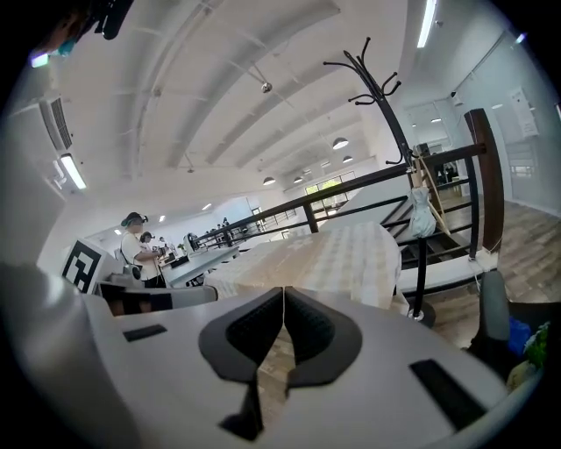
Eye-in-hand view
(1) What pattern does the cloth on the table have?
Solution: Pale beige and white checks
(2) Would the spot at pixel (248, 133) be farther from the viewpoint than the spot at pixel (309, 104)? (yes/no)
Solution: yes
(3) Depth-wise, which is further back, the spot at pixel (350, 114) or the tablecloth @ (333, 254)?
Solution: spot at pixel (350, 114)
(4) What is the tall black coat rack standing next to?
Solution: A dark railing
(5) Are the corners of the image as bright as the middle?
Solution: No, the corners fade to black while the middle is bright.
